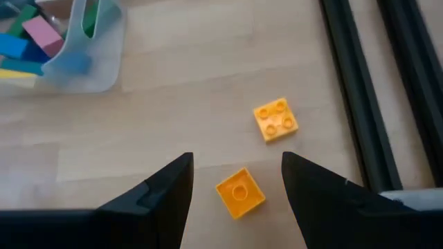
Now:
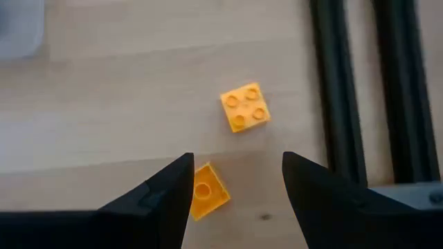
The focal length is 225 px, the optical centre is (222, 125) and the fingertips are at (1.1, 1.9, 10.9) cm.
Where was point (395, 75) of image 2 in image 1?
[418, 85]
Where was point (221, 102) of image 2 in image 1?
[254, 115]
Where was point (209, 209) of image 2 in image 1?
[246, 209]
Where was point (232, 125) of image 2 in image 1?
[264, 134]
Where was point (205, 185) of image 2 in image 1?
[242, 187]
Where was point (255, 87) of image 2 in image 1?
[282, 101]
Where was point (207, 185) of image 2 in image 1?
[244, 188]
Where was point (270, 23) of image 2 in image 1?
[293, 50]
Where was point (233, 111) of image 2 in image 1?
[265, 122]
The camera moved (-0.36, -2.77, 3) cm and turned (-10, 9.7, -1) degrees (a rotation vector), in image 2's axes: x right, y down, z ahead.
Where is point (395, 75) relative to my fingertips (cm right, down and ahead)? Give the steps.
Match in image 1: (418, 85)
Lens distortion: small
With the camera's turn undone = (418, 85) rotated by (10, -9.7, 1) degrees = (366, 53)
Parallax in x = 366 - 395 = -29 px
Pixels from centre = 366 - 222 = 144 px
Depth = (focal length * move right - pixels from centre * move ahead) / parallax = (225 * (-0.36) - 144 * 3) / (-29) = (-81 - 432) / (-29) = -513 / (-29) = 17.7 cm
Right of the camera: about 13.8 cm
Down from the camera: about -3.9 cm
Offset = (right, down, depth) - fingertips = (13.8, -3.9, 17.7) - (1.1, 1.9, 10.9) = (12.7, -5.8, 6.8) cm
Between the fingers? no
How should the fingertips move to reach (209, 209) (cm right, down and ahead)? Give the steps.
Match in image 1: (246, 209)
Lens distortion: small
With the camera's turn undone = (246, 209) rotated by (10, -9.7, 1) degrees = (206, 166)
Parallax in y = 166 - 209 = -43 px
Pixels from centre = 166 - 125 = 41 px
Depth = (focal length * move down - pixels from centre * move ahead) / parallax = (225 * (-2.77) - 41 * 3) / (-43) = (-623.25 - 123) / (-43) = -746.25 / (-43) = 17.4 cm
Right of the camera = (x - centre x) * depth / focal length = (209 - 222) * 17.4 / 225 = -1.0 cm
Down from the camera = (y - centre y) * depth / focal length = (209 - 125) * 17.4 / 225 = 6.5 cm
Offset = (right, down, depth) - fingertips = (-1.0, 6.5, 17.4) - (1.1, 1.9, 10.9) = (-2.1, 4.6, 6.5) cm
Between the fingers? no
